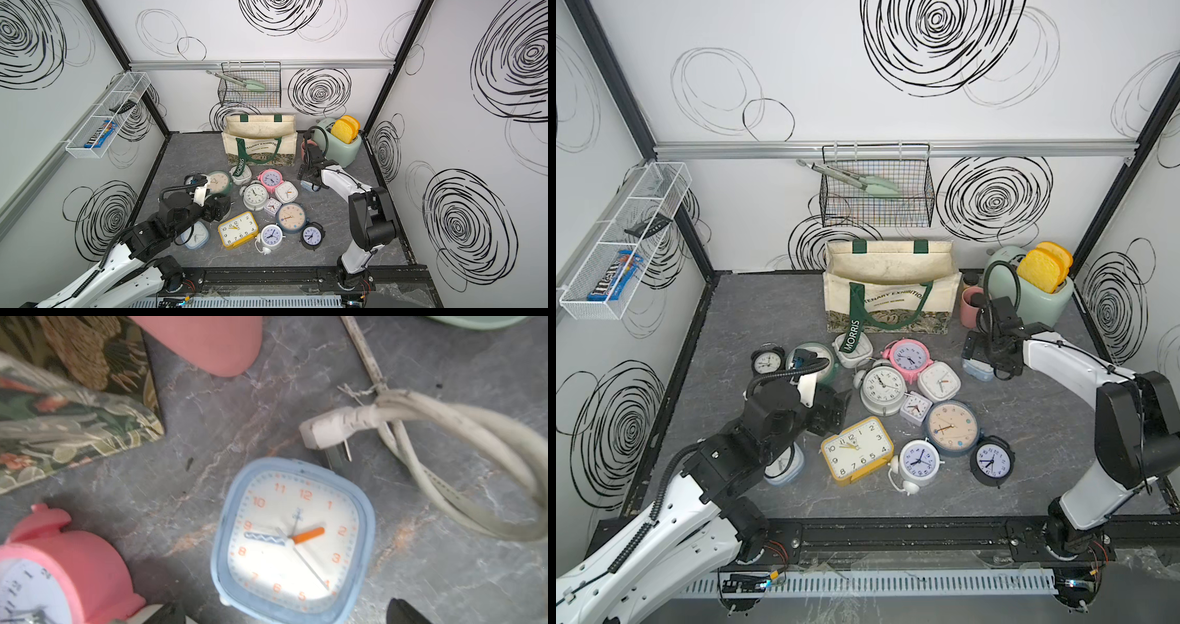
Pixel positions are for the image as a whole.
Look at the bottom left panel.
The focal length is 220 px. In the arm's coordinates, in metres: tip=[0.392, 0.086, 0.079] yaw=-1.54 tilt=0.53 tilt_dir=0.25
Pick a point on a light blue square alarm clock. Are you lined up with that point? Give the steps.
Light blue square alarm clock: at (294, 545)
Spot straight below the gripper: (295, 577)
Error right in the image ~ 0.000 m
Error up in the image ~ 0.018 m
Image right, in the arm's axes = (cos(yaw), sin(yaw)) = (cos(-1.54), sin(-1.54)) = (0.031, -1.000)
Image up, in the arm's axes = (-sin(yaw), cos(yaw)) = (1.000, 0.031)
Move = error right * image right + error up * image up = 0.000 * (0.031, -1.000) + 0.018 * (1.000, 0.031) = (0.018, 0.001) m
Target = tip + move = (0.392, 0.086) + (0.018, 0.001) = (0.410, 0.087) m
Length of the move = sqrt(0.018**2 + 0.001**2) = 0.018 m
Lined up (within 0.02 m)? 0.018 < 0.02, so yes
